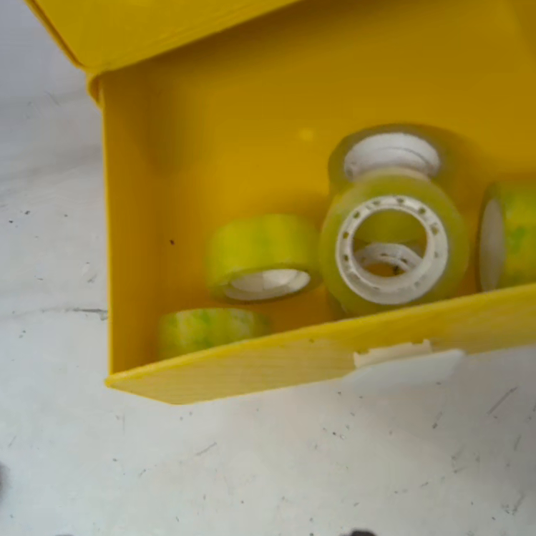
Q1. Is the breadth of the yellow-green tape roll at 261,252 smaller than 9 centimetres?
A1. Yes

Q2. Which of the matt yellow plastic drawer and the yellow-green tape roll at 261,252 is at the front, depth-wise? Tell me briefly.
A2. Should be the yellow-green tape roll.

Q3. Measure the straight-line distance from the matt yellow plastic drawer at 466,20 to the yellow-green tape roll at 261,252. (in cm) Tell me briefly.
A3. Around 15.2 centimetres, point to point.

